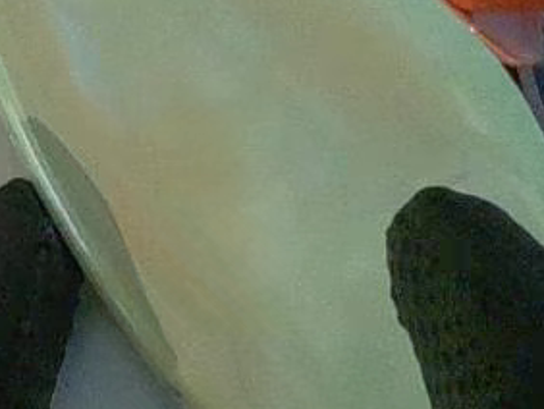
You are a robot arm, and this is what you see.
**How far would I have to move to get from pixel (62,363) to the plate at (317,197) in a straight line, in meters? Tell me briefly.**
The estimated distance from the plate at (317,197) to pixel (62,363) is 0.09 m.

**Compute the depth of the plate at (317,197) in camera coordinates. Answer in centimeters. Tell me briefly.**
Looking through the camera, the plate at (317,197) is about 17 cm away.

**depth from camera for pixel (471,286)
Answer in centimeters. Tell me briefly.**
Pixel (471,286) appears at a camera distance of 9 cm.

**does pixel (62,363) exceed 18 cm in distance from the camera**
no

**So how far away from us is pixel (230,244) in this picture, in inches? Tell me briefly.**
The distance from the camera to pixel (230,244) is 6 in.

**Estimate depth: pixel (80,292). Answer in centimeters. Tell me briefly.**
Pixel (80,292) has a depth from the camera of 10 cm.

